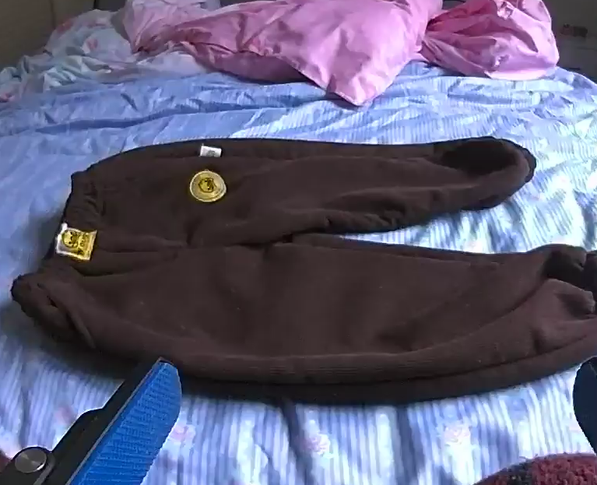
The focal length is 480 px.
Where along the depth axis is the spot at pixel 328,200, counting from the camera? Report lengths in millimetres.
About 517 mm from the camera.
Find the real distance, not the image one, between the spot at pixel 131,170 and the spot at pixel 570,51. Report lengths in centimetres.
225 cm
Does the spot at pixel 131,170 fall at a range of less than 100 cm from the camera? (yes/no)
Yes.
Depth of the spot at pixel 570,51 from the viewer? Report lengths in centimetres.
Somewhere near 195 cm.
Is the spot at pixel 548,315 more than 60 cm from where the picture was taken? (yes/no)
No.
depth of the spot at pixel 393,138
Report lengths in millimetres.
Approximately 678 mm.
